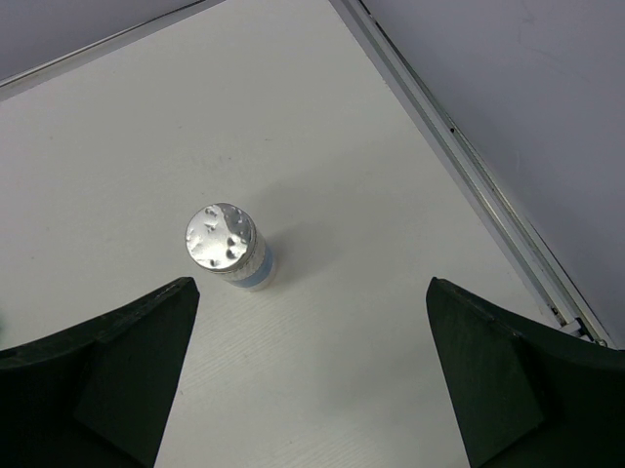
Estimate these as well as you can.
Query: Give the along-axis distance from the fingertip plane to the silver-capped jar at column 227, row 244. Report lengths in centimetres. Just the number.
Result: 11.5
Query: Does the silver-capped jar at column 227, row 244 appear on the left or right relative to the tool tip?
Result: left
